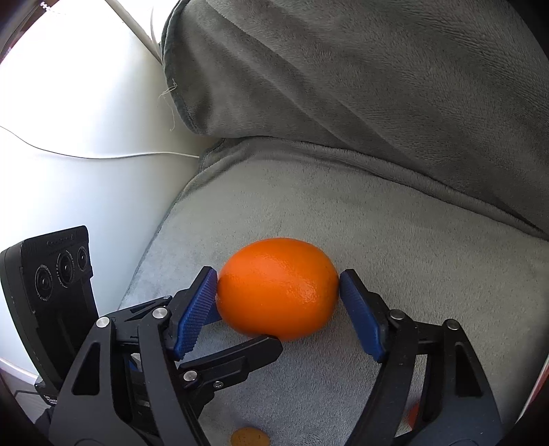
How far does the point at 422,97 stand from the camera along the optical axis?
7.5cm

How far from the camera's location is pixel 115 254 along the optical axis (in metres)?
0.232

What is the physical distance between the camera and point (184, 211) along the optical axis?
0.836ft

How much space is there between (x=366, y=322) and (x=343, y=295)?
0.033m

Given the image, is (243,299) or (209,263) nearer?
(243,299)

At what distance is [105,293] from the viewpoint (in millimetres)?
226

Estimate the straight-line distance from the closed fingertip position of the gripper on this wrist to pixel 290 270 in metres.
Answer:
0.032

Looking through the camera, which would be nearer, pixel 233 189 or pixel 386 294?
pixel 386 294

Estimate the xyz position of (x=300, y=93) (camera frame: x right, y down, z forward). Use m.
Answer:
(0.018, -0.092, 0.139)

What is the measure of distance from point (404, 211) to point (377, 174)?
0.042 m

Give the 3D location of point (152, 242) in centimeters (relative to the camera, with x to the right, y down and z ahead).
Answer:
(-17.5, 3.6, 26.2)

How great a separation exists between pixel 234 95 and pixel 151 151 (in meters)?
0.143

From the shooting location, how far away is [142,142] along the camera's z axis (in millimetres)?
224

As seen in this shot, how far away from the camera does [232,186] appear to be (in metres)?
0.234

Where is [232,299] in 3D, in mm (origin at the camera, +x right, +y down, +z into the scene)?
(-23, 44, 105)

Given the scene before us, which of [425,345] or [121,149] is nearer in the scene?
[425,345]

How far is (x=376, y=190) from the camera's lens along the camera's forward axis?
6.16 inches

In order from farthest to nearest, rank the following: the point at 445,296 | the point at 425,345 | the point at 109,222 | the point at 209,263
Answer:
1. the point at 109,222
2. the point at 209,263
3. the point at 445,296
4. the point at 425,345

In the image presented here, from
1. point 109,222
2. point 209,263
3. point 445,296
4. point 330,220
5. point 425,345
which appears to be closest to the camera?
point 425,345

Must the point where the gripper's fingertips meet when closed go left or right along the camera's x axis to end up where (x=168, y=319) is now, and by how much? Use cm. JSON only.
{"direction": "left", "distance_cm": 4.4}

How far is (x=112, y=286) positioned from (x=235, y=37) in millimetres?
345

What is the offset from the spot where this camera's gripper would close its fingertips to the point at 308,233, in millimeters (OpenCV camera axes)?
(24, -23, 36)

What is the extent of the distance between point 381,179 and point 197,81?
20.0 cm

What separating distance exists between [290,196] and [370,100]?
111 mm

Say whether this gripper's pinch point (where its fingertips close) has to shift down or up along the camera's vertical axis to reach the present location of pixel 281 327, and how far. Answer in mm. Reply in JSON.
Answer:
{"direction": "down", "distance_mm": 19}

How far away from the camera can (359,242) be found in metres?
0.143

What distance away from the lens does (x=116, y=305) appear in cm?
24.3
